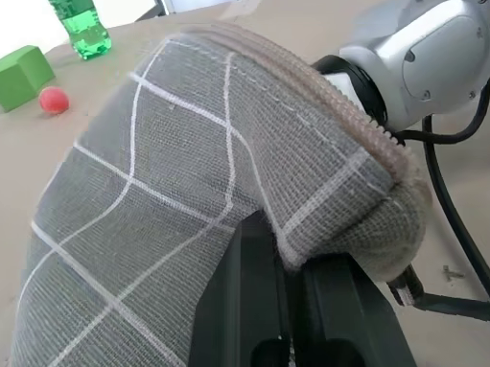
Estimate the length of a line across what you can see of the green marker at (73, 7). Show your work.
Real size ~ 5.6 cm
Edge pixels: (58, 15), (91, 0)
Size in pixels = sqrt((91 - 58)**2 + (15 - 0)**2) = 36 px
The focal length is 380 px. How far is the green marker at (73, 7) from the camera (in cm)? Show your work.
Distance = focal length * real size / size in pixels = 380 * 5.6 / 36 = 59.1 cm
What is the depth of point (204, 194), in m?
0.107
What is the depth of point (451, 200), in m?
0.188
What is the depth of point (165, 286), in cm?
9.4
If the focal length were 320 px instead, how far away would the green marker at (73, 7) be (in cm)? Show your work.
Distance = focal length * real size / size in pixels = 320 * 5.6 / 36 = 49.8 cm
